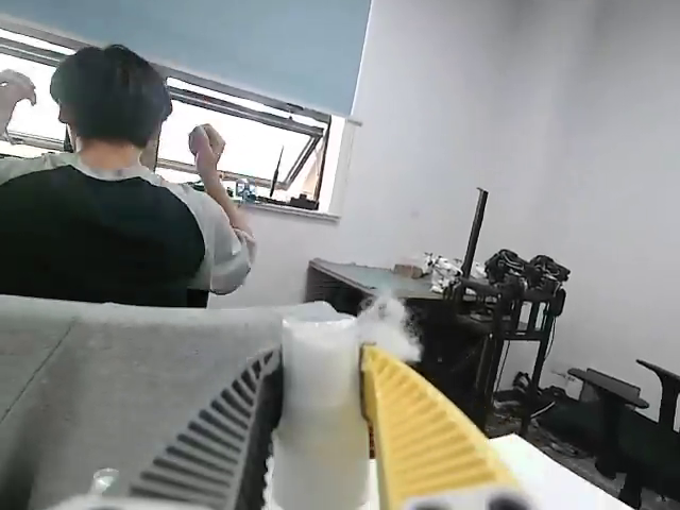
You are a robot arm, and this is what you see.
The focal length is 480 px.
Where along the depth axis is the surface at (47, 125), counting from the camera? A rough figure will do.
around 2.0 m

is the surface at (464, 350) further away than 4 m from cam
no

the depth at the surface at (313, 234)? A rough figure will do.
around 2.6 m

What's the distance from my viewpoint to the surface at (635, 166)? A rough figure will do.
around 2.6 m

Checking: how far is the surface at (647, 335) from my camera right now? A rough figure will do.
around 2.4 m

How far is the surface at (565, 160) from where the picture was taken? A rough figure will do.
around 2.9 m

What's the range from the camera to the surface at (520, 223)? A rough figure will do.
around 3.0 m

